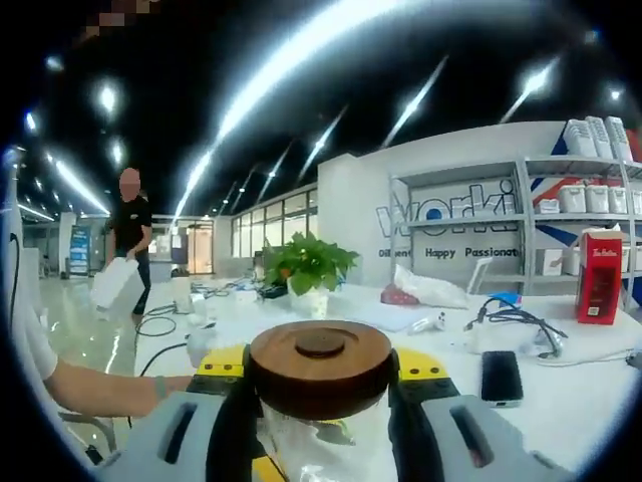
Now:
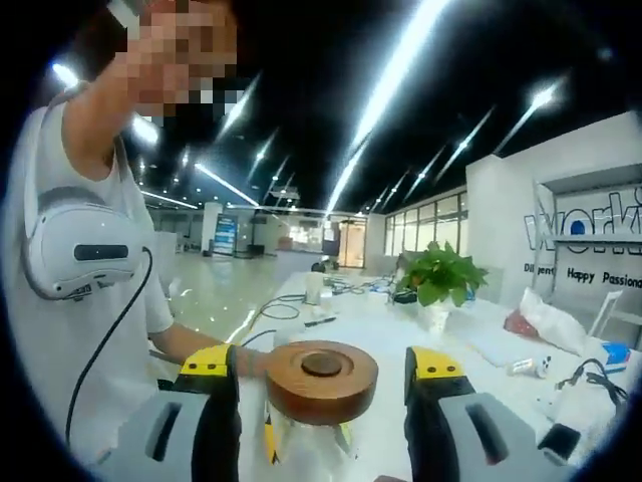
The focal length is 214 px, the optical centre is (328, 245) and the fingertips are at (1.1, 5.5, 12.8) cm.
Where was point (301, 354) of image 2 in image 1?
[292, 338]
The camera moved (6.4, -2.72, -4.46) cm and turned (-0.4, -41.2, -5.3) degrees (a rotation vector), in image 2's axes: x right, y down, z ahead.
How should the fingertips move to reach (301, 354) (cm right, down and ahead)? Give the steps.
Match in image 1: (292, 338)
Lens distortion: small
Without the rotation = (292, 338) rotated by (0.4, 41.2, 5.3) degrees = (449, 353)
Disparity in x = 449 - 301 = 148 px
Pixels from centre = 449 - 328 = 121 px
Depth = (focal length · move right - pixels from centre · move ahead) / disparity = (214 · 6.4 - 121 · (-4.46)) / 148 = (1369.6 - (-539.66)) / 148 = 1909.26 / 148 = 12.9 cm
Right of the camera ≈ -1.8 cm
Down from the camera ≈ 7.3 cm
From the fingertips = (right, down, depth) - fingertips = (-1.8, 7.3, 12.9) - (1.1, 5.5, 12.8) = (-2.9, 1.8, 0.1) cm
Between the fingers? maybe
